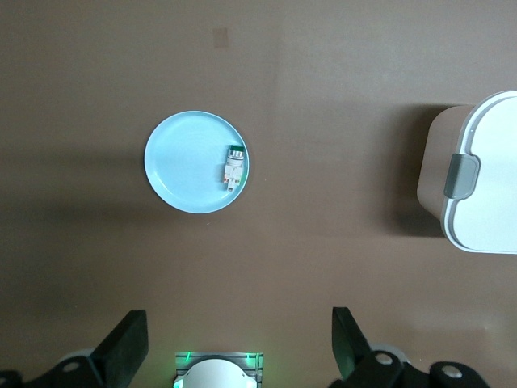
Turning the image 90 degrees clockwise, in which half would the white box at pixel x=485, y=186 land, bottom or top?
a) bottom
b) top
a
With x growing to the right, is centre_x minus the white box at pixel x=485, y=186's x less than zero?
a) no
b) yes
b
